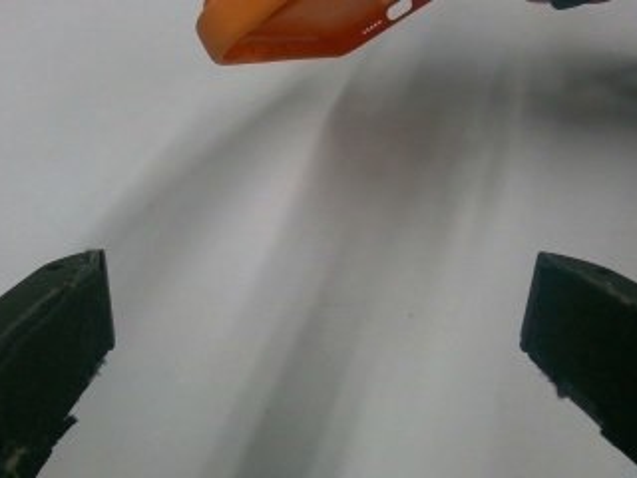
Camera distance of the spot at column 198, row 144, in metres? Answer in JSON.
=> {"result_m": 0.221}
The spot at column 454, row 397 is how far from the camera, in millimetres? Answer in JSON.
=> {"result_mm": 174}
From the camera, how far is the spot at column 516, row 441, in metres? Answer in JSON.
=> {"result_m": 0.169}
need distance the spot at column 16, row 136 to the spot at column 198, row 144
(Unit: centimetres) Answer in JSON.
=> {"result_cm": 9.1}
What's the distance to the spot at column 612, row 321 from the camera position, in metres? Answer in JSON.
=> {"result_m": 0.075}
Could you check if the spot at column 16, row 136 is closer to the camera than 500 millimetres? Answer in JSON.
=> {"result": true}
